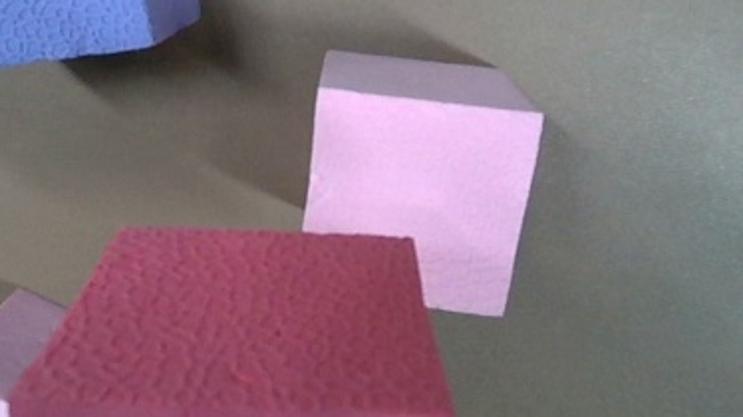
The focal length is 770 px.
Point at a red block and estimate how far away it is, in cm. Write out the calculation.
Pixel: (235, 384)
Edge pixels: (13, 390), (451, 408)
Apparent size = √((451 − 13)² + (408 − 390)²) = 438 px
Actual size ≈ 5.8 cm
Depth = focal length × actual size / apparent size = 770 × 5.8 / 438 = 10.2 cm
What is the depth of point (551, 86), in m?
0.260
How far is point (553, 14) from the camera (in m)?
0.254
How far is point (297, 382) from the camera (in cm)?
10.4
